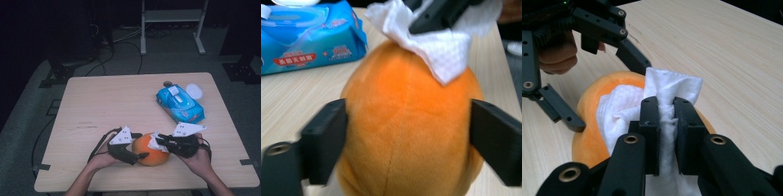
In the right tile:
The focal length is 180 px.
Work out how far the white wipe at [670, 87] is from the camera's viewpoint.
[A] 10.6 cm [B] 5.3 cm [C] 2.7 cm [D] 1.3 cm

A

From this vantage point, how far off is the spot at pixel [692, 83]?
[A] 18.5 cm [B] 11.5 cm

B

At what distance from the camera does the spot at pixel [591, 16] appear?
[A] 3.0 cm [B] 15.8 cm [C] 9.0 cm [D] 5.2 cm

B

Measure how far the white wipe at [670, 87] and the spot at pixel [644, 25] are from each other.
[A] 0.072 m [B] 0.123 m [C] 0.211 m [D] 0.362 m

D

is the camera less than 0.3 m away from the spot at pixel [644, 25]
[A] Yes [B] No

B

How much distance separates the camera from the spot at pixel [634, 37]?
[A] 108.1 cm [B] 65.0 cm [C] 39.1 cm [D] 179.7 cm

C

